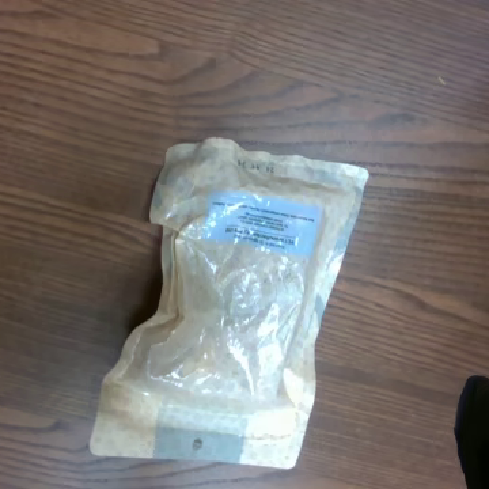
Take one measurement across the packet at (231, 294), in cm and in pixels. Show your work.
True size ≈ 22.4 cm
Edges: (192, 459), (265, 153)
Size in the image = √((265 − 192)² + (459 − 153)²) = 315 px
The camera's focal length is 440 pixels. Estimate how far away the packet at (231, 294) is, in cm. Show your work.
Depth = focal length × true size ÷ size in the image = 440 × 22.4 ÷ 315 = 31.3 cm
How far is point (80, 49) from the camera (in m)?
0.304
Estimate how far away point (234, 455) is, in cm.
32.2
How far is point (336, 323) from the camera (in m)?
0.331
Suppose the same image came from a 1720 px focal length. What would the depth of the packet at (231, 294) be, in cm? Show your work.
Depth = focal length × true size ÷ size in the image = 1720 × 22.4 ÷ 315 = 122.3 cm
